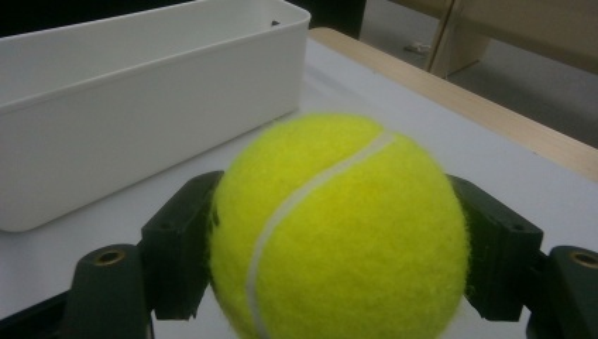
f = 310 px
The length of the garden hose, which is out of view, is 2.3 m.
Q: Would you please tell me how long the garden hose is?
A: 2.3 m
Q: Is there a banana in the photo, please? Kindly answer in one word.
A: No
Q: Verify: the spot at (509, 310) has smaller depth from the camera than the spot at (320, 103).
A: yes
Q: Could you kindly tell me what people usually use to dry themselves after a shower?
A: A towel.
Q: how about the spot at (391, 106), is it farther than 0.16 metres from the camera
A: yes
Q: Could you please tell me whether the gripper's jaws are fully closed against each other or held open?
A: Held open, around an object.
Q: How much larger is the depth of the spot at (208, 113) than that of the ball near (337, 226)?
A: roughly 0.199 metres
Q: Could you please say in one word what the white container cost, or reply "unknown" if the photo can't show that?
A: Unknown
